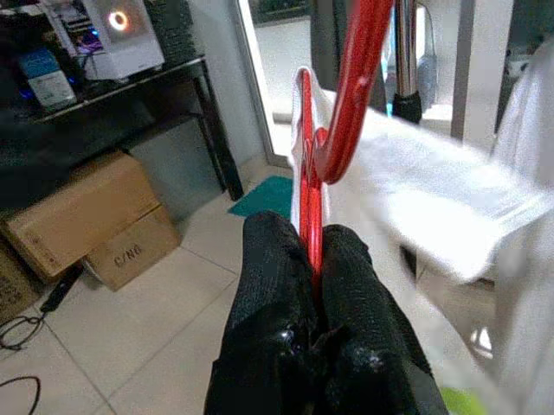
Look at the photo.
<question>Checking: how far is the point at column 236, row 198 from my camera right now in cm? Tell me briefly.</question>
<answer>It's about 165.7cm away.</answer>
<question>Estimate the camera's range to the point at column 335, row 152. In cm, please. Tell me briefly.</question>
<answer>About 6.4cm.</answer>
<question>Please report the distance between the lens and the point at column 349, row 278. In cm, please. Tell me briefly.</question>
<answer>Roughly 6.9cm from the viewpoint.</answer>
